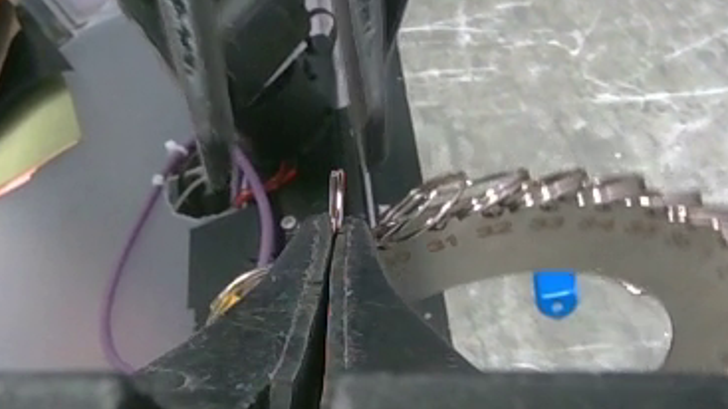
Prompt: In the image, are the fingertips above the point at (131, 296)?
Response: yes

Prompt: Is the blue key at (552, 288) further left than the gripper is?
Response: no

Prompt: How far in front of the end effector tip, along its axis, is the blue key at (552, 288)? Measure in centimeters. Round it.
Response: about 12 cm

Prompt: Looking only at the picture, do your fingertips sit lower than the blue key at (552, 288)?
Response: no

